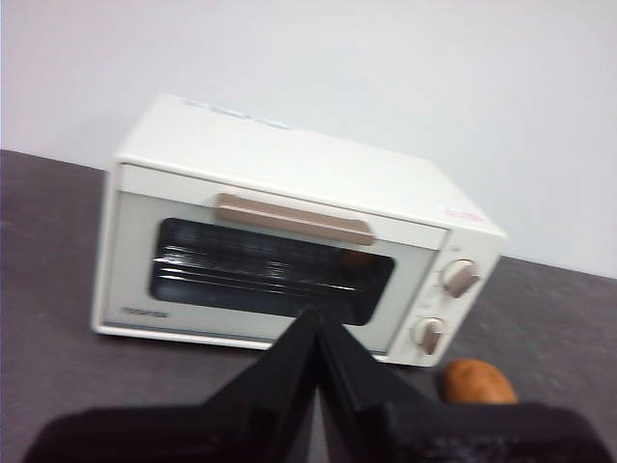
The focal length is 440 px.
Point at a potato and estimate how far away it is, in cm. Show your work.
Location: (478, 382)
Edges: (441, 381), (509, 381)
Apparent span = 509 - 441 = 68 px
Actual span: about 7.1 cm
Depth = focal length * actual span / apparent span = 440 * 7.1 / 68 = 45.9 cm
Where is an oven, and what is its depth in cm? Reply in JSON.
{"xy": [289, 242], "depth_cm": 39.2}
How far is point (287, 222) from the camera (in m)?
0.349
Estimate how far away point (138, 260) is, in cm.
37.7
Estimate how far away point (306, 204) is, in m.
0.367
